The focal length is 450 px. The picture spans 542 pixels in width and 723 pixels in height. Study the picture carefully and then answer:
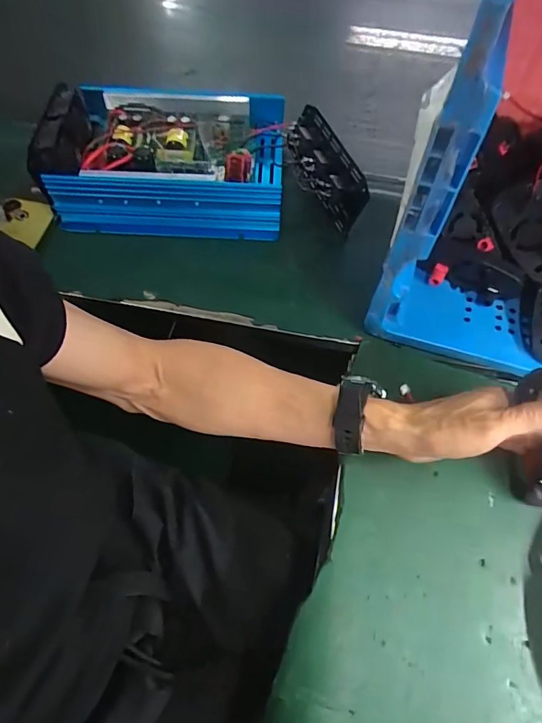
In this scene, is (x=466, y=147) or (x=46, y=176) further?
(x=46, y=176)

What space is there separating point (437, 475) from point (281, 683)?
0.23 metres

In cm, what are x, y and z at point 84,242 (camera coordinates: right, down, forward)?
(-24.7, -15.7, 59.8)

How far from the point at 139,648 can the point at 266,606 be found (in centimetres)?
13.1

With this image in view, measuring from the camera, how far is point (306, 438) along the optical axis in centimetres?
42.5

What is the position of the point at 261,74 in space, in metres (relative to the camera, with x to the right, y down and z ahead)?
(-0.019, -0.601, 0.952)

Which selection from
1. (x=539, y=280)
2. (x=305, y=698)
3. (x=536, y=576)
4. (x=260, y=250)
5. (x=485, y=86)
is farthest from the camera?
(x=260, y=250)

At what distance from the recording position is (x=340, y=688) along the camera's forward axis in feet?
1.18

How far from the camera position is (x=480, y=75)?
0.29 metres

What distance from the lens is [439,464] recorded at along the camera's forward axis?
0.45m

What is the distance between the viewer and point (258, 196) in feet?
1.84

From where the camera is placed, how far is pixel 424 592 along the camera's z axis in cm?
39.9

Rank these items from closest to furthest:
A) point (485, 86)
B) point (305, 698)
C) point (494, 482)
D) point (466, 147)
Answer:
1. point (485, 86)
2. point (466, 147)
3. point (305, 698)
4. point (494, 482)

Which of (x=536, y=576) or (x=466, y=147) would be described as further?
(x=536, y=576)

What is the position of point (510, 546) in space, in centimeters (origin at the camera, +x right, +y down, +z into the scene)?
(22.1, 17.0, 41.8)

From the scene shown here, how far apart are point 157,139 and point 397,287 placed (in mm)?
389

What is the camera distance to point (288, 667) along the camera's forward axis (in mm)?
374

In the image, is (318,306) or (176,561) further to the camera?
(318,306)

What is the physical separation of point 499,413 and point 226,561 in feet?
1.05

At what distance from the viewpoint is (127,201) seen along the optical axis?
0.57 m

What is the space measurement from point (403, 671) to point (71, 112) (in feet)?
2.42

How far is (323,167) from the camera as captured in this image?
0.58 meters

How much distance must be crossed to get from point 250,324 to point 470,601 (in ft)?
1.15
